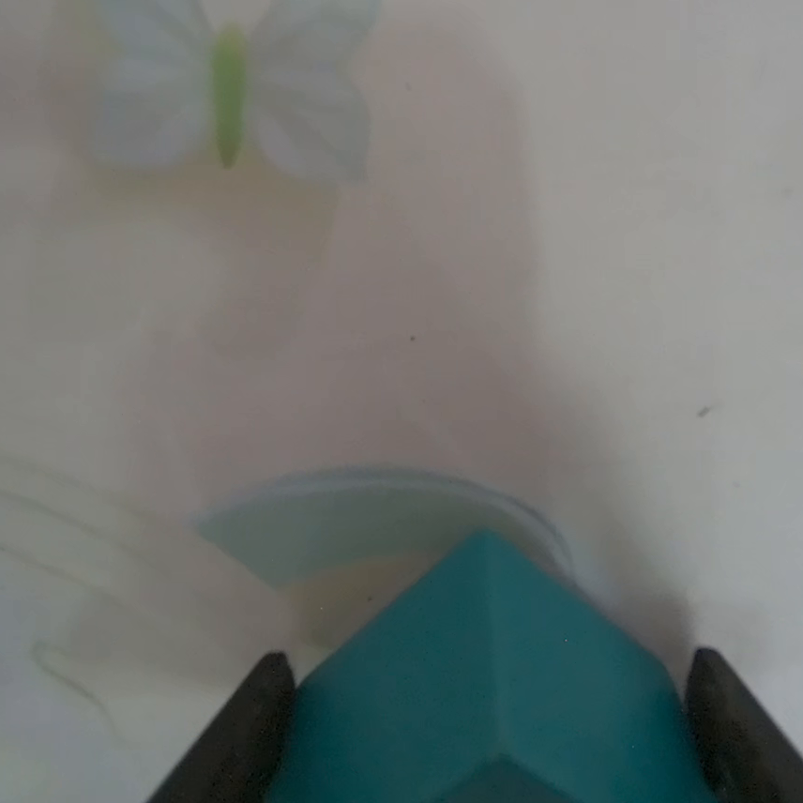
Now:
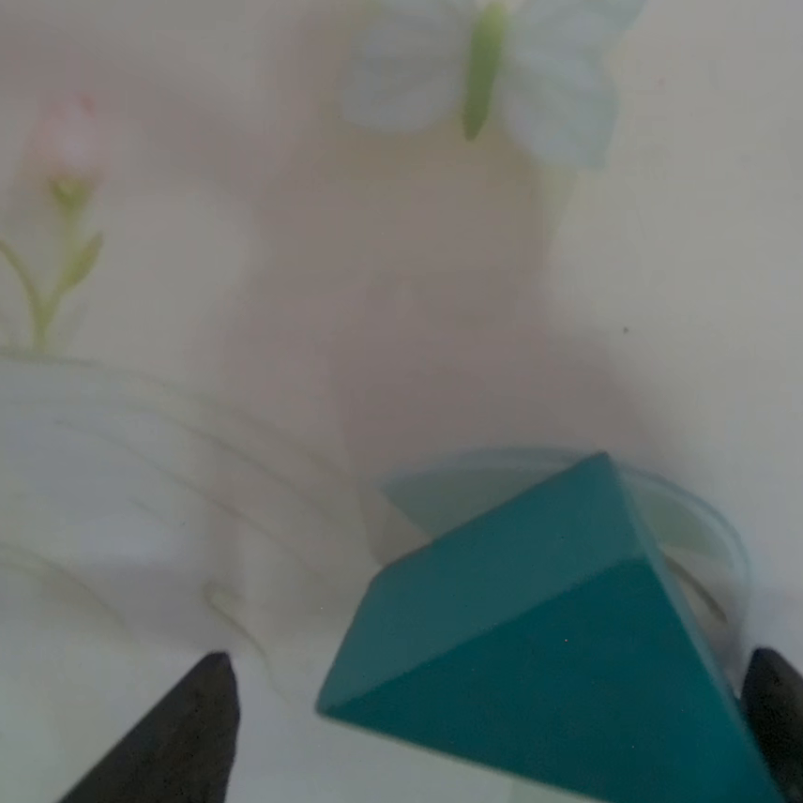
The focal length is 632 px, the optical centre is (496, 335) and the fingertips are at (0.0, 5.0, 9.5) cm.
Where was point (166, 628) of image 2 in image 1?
[1, 695]
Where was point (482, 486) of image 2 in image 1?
[297, 512]
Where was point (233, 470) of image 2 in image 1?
[45, 527]
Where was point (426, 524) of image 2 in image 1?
[248, 560]
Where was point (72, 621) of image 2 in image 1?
out of view
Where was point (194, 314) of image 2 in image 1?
out of view
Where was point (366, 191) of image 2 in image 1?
[132, 230]
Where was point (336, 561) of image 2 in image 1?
[164, 607]
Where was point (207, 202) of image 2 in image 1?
out of view
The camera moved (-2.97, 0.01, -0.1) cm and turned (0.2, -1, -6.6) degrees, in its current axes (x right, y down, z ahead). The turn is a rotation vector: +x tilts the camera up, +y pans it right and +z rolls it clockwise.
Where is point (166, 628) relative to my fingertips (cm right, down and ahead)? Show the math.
In image 1: (1, 695)
Lens distortion: small
With the camera's turn undone = (1, 695) rotated by (-0.2, 1, 6.6) degrees = (-20, 635)
Disparity in x = -20 - 166 = -186 px
Pixels from centre = -20 - 496 = -516 px
Depth = (focal length × move right - pixels from centre × move ahead) / disparity = (632 × (-2.97) - (-516) × (-0.1)) / (-186) = (-1877.04 - 51.6) / (-186) = -1928.64 / (-186) = 10.4 cm
Right of the camera ≈ -5.4 cm
Down from the camera ≈ 4.5 cm
From the fingertips = (right, down, depth) - fingertips = (-5.4, 4.5, 10.4) - (0.0, 5.0, 9.5) = (-5.4, -0.5, 0.9) cm
If I closed now, would that point be between the fingertips? no
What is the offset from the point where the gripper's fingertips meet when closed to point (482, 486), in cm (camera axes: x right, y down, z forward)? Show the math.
In image 1: (297, 512)
Lens distortion: small
With the camera's turn undone = (297, 512) rotated by (-0.2, 1, 6.6) degrees = (290, 490)
Disparity in x = 290 - 482 = -192 px
Pixels from centre = 290 - 496 = -206 px
Depth = (focal length × move right - pixels from centre × move ahead) / disparity = (632 × (-2.97) - (-206) × (-0.1)) / (-192) = (-1877.04 - 20.6) / (-192) = -1897.64 / (-192) = 9.9 cm
Right of the camera ≈ -0.2 cm
Down from the camera ≈ 2.2 cm
From the fingertips = (right, down, depth) - fingertips = (-0.2, 2.2, 9.9) - (0.0, 5.0, 9.5) = (-0.2, -2.8, 0.4) cm
If I closed now, would that point be between the fingertips? no
